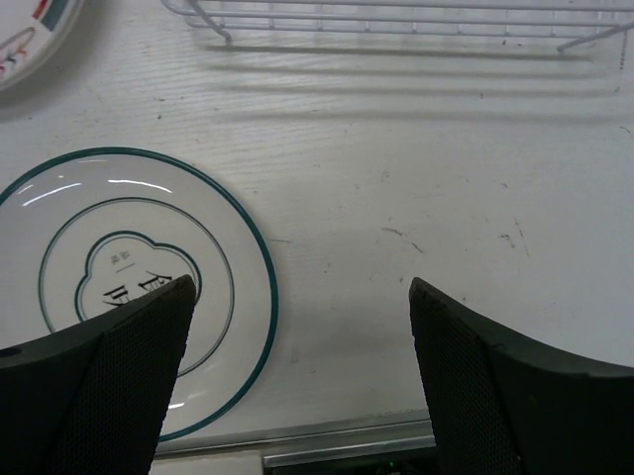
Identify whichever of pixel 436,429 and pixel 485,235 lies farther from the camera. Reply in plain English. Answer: Comparing pixel 485,235 and pixel 436,429, the more distant object is pixel 485,235.
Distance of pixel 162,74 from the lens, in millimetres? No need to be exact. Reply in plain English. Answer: Along the camera's viewing axis, pixel 162,74 is 256mm out.
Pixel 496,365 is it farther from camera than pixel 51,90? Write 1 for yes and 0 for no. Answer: 0
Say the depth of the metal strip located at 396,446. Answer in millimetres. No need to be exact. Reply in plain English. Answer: The z-distance from the camera to the metal strip located at 396,446 is 301mm.
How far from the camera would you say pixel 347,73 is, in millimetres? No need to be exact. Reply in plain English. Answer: The scene depth at pixel 347,73 is 264mm.
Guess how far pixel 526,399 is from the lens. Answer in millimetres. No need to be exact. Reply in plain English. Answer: In camera coordinates, pixel 526,399 has a depth of 66mm.
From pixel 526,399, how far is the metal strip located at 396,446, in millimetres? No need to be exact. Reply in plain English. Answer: The 3D distance between pixel 526,399 and the metal strip located at 396,446 comes to 271mm.
